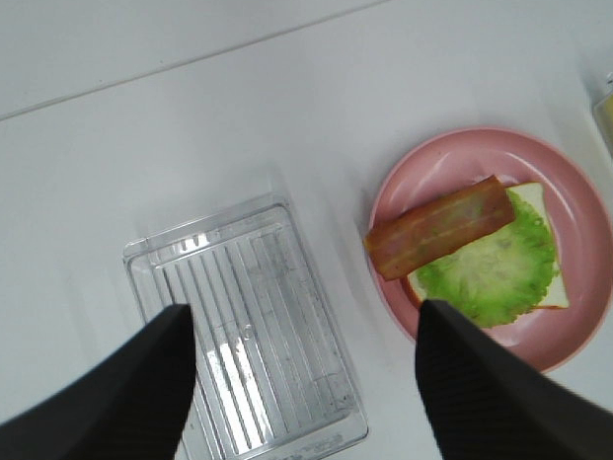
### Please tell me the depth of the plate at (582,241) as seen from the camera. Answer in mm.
I'd estimate 428 millimetres.

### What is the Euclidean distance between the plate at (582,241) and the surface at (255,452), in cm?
Best guess: 32.9 centimetres.

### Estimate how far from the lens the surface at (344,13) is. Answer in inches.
18.1 inches.

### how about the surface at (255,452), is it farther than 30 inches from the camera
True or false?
false

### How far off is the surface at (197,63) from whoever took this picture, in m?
The surface at (197,63) sits about 0.445 metres away.

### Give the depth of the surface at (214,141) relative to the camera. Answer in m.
About 0.437 metres.

